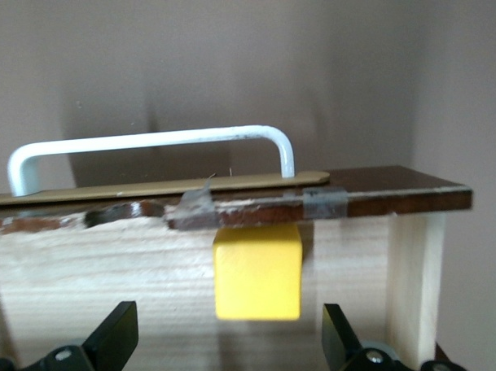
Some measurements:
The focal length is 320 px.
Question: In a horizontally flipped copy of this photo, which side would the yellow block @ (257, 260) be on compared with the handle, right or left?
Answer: left

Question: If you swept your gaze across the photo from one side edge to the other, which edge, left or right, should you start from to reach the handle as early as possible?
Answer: left

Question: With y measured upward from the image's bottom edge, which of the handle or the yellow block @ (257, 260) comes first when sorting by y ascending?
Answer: the yellow block

